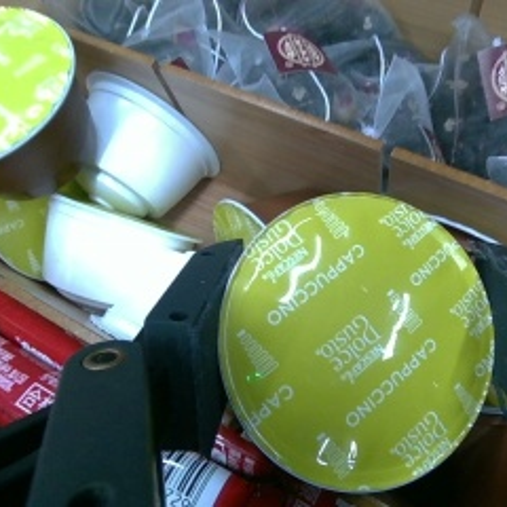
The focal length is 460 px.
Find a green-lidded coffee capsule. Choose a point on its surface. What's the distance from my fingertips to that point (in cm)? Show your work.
Where the fingertips would meet: at (362, 279), depth ≈ 11.2 cm
Green-lidded coffee capsule: at (355, 341), depth ≈ 7.0 cm
Forward = object depth − fingertip depth = 7.0 − 11.2 = -4.2 cm
Right of the fingertips ≈ -0.5 cm
Down from the fingertips ≈ 0.7 cm
Total distance = √(forward² + right² + down²) = √((-4.2)² + (-0.5)² + 0.7²) = 4.3 cm
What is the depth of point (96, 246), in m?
0.13
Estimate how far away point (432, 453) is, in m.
0.07
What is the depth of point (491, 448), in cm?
10.0
